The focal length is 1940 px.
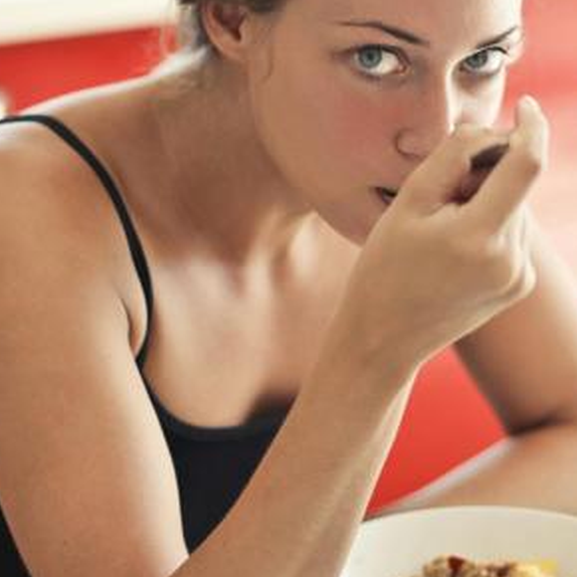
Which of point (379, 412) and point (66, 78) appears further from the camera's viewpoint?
point (66, 78)

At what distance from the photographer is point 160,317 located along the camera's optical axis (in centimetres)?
126

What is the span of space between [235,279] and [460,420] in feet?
3.32

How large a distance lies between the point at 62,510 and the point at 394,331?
0.73ft

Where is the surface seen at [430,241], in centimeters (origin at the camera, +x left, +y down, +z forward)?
(-7, -2, 98)

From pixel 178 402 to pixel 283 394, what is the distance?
0.10m

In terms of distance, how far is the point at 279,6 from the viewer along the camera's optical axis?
1175 millimetres

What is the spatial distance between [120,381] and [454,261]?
242 mm

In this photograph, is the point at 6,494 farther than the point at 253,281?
No

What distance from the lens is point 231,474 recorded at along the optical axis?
132 centimetres

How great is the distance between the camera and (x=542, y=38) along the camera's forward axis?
2251mm

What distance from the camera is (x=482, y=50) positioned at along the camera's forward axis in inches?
45.3

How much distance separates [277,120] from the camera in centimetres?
120

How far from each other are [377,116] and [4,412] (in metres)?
0.27

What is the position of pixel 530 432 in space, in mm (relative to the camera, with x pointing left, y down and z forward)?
(-170, 101, 1367)

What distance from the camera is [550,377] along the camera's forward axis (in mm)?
1375

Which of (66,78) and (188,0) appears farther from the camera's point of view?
(66,78)

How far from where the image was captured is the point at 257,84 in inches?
47.9

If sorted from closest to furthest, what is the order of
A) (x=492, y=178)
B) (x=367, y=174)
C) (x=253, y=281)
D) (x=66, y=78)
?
(x=492, y=178) → (x=367, y=174) → (x=253, y=281) → (x=66, y=78)

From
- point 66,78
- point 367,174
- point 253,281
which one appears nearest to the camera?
point 367,174

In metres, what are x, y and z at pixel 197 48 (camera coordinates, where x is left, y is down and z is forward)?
(0.06, -0.16, 1.33)

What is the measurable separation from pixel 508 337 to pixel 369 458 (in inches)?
14.9

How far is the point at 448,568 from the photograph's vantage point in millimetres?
1154
